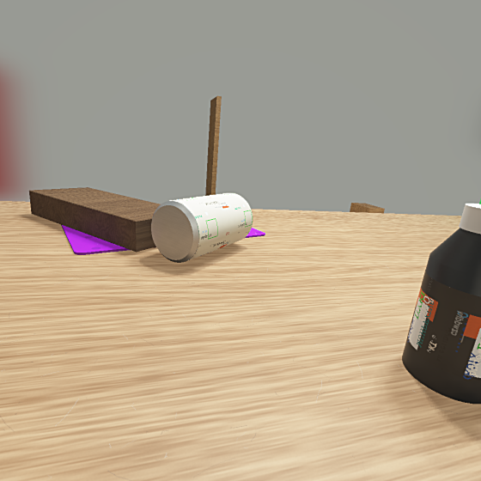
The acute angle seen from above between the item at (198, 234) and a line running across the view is 59°.
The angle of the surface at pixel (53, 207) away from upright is 0°.
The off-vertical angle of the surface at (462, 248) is 30°.
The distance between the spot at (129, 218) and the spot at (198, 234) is 96 mm.
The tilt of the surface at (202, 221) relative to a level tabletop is 61°.
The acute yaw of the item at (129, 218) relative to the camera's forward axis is 58°.
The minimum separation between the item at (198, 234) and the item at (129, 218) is 13 mm.
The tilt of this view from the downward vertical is 74°.
